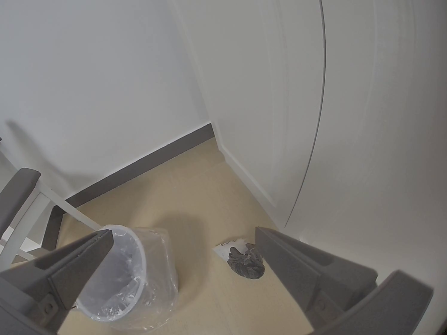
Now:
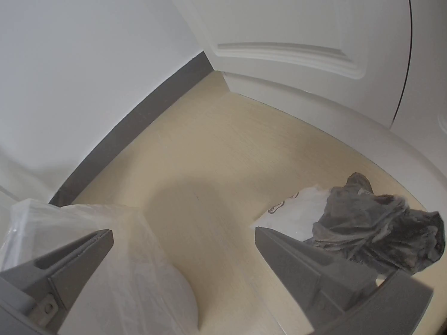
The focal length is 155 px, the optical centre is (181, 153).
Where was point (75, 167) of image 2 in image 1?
[100, 179]
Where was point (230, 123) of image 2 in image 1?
[218, 187]
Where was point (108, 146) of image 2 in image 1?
[130, 171]
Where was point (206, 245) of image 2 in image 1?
[189, 253]
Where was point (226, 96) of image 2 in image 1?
[221, 164]
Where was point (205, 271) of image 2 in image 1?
[186, 265]
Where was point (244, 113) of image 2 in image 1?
[227, 183]
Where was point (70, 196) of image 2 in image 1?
[87, 198]
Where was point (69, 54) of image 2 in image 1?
[121, 104]
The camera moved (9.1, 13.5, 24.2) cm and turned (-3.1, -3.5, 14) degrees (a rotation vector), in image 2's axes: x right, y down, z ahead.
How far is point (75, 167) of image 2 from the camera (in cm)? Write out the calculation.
In image 1: (100, 179)
Lens distortion: too large to triangulate
Depth: about 56.3 cm
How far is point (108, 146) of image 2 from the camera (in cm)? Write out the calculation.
In image 1: (130, 171)
Lens distortion: too large to triangulate
Depth: about 57.5 cm
